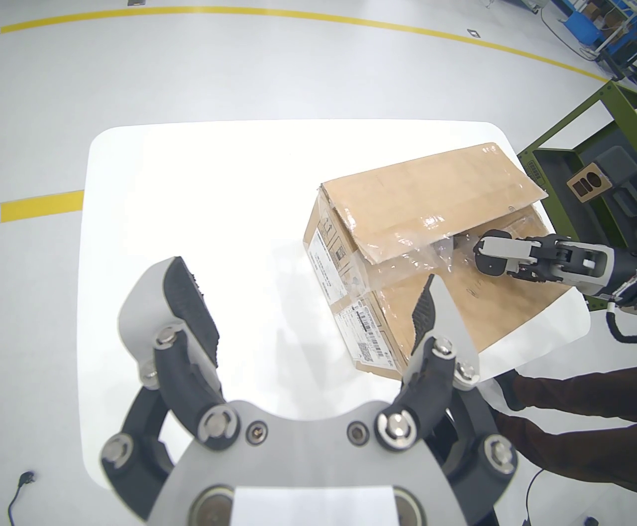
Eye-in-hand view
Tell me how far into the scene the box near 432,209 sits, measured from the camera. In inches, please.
around 11.0 inches

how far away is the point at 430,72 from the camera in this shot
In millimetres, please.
around 1793 millimetres

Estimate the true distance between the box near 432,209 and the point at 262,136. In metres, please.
around 0.379 metres

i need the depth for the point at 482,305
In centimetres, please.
around 26.2 centimetres

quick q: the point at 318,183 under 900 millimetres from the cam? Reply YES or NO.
YES

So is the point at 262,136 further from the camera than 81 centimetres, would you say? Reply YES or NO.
NO

